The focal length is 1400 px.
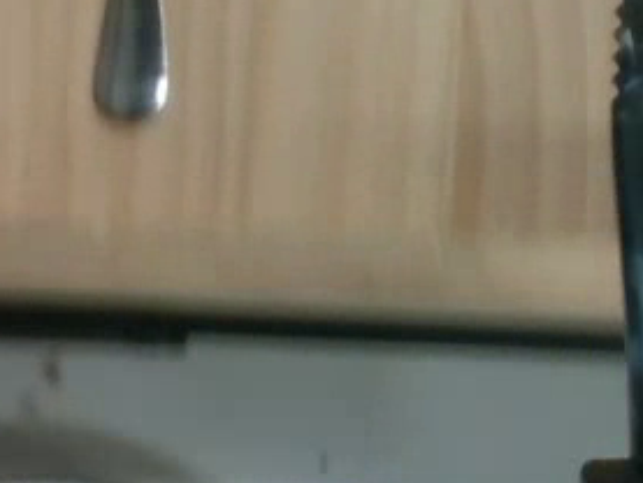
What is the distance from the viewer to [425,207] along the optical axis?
1.364 feet

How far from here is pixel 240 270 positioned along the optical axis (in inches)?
12.61

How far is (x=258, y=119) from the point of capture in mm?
425

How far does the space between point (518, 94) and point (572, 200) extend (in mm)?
36

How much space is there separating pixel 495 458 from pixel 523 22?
0.432 ft

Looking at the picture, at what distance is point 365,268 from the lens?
317mm

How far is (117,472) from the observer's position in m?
0.413

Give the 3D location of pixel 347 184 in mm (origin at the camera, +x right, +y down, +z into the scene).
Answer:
(8, -17, 419)

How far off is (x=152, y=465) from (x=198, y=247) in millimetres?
113

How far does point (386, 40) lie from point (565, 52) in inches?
2.13

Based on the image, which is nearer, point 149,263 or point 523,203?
point 149,263

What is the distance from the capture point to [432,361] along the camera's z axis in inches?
16.16

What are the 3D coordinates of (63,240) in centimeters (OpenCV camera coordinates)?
(-5.8, 0.0, 32.6)

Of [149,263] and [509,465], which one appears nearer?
[149,263]

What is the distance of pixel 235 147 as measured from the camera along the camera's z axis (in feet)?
1.393

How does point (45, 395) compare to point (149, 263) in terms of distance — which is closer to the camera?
point (149, 263)

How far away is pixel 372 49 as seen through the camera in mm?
426

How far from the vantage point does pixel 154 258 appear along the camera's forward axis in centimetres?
32.3

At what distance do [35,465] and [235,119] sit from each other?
0.117 meters

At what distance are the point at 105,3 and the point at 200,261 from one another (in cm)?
14.3

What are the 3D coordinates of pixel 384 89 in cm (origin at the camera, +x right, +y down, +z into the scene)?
(1.9, -4.6, 42.4)
